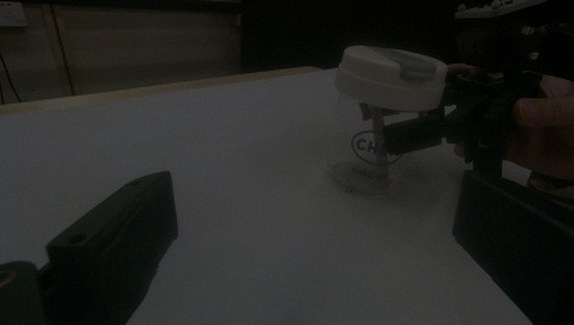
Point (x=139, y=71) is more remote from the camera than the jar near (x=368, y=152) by 133 cm.
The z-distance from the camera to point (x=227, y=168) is 28 cm.
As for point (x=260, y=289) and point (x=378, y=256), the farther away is point (x=378, y=256).
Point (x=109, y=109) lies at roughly 36 cm from the camera.
